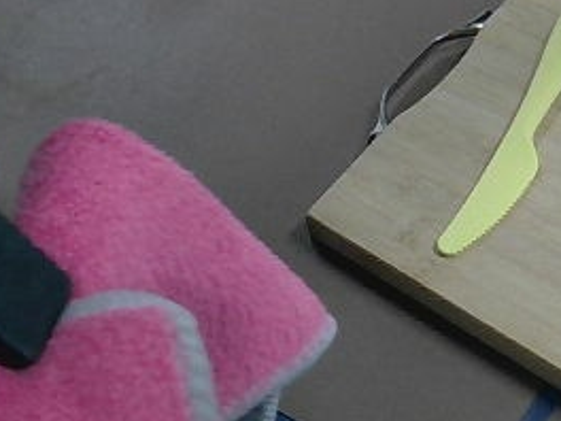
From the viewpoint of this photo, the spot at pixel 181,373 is 0.195 m away.
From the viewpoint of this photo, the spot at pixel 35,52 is 0.614 m away.
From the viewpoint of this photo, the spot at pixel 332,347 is 0.472 m away.
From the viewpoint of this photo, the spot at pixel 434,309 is 0.475 m away.
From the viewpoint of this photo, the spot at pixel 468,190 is 0.501 m away.
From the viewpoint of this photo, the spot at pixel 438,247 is 0.480 m away.
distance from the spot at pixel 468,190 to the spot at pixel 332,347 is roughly 0.106 m
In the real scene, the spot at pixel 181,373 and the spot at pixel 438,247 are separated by 0.301 m, point to point.
